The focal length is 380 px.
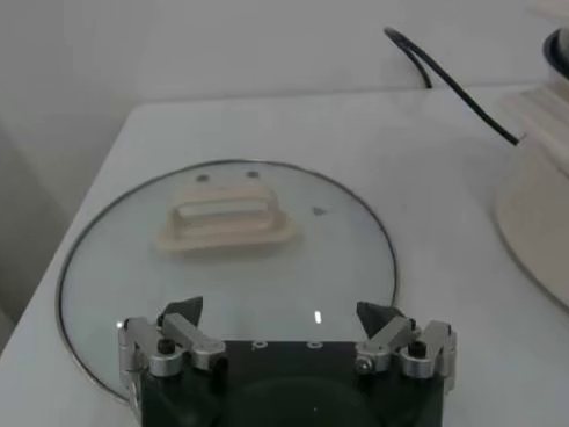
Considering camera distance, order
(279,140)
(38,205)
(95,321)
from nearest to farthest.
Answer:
(95,321) < (279,140) < (38,205)

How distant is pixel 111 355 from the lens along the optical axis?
250 millimetres

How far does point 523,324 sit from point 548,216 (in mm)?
80

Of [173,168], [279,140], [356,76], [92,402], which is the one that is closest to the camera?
[92,402]

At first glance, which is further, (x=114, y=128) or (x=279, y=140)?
(x=114, y=128)

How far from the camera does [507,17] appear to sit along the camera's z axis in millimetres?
540

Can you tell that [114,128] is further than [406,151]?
Yes

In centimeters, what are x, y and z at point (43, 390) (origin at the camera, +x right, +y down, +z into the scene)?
(-16.0, 11.7, 24.0)

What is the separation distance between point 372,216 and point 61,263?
280mm

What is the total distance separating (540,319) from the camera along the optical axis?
0.939 ft

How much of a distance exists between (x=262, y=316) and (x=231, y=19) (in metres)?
0.402

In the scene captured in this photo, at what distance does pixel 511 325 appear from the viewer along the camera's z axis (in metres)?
0.283

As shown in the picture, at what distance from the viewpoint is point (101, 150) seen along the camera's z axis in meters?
0.593

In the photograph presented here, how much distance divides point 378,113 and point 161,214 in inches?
12.93

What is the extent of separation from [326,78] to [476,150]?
0.231 m

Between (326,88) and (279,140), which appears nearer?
(279,140)

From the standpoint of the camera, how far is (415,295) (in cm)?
30.2

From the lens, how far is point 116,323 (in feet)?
0.885

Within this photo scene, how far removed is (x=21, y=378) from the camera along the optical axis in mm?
245

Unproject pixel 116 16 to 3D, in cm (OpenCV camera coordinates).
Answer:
(-22.1, -25.7, 48.3)

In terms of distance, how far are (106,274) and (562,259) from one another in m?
0.344

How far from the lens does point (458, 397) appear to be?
0.798 feet

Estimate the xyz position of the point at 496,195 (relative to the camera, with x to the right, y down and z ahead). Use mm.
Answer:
(202, -17, 376)
